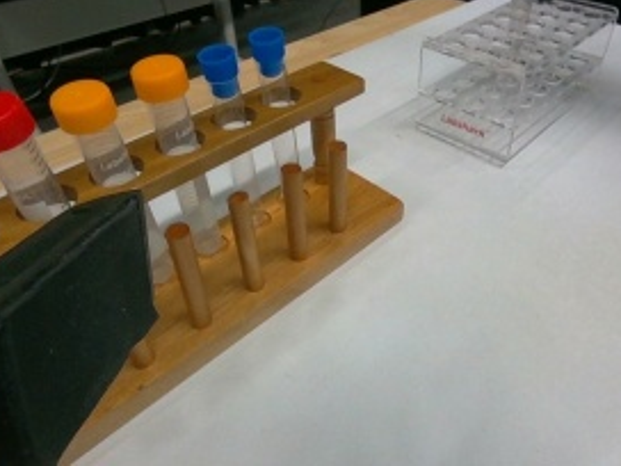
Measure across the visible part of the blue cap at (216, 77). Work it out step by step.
True size ≈ 2.4 cm
Opposite edges: (216, 44), (216, 97)
Apparent size = 97 − 44 = 53 px
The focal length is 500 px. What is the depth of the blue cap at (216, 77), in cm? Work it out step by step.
Distance from the camera = focal length × true size / apparent size = 500 × 2.4 / 53 = 22.6 cm
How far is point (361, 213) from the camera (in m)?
0.294
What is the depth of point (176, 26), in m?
2.144
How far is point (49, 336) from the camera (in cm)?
6.3
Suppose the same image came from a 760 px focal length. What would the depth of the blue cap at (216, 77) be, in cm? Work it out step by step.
Distance from the camera = focal length × true size / apparent size = 760 × 2.4 / 53 = 34.4 cm
